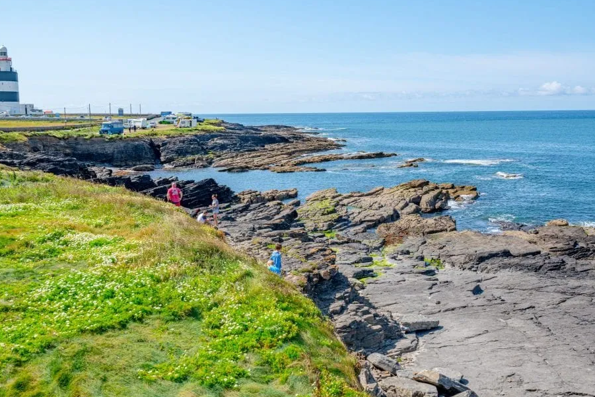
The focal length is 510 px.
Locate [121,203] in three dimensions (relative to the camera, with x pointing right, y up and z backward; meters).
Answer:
(-8.96, -0.24, -25.79)

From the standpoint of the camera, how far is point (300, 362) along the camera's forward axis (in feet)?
40.3

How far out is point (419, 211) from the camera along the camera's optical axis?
46.9 meters

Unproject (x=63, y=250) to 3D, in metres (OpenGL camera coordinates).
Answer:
(-8.61, -1.90, -18.57)

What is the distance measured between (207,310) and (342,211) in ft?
103

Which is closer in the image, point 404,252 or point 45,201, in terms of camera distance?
point 45,201

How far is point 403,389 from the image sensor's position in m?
14.3

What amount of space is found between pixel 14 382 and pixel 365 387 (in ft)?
26.9

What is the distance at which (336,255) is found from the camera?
104ft

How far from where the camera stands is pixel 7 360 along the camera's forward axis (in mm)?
11544

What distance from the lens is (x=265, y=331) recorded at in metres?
13.6

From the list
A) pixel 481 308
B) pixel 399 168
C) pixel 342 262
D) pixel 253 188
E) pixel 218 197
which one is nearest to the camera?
pixel 481 308

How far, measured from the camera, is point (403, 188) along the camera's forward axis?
2154 inches

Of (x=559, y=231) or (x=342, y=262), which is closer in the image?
(x=342, y=262)

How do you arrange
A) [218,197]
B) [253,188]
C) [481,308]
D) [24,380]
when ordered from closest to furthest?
[24,380], [481,308], [218,197], [253,188]

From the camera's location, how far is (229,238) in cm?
3446

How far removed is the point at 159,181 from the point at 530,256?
36847 millimetres

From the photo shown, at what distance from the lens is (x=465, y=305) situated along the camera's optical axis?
2390 cm

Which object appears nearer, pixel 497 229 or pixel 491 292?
pixel 491 292

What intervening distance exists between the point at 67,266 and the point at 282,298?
24.7 ft

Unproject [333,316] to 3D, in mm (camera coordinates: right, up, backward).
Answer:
(1454, -4721, -20529)

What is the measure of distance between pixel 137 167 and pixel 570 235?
60.4 metres

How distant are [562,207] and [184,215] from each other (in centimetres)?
3860
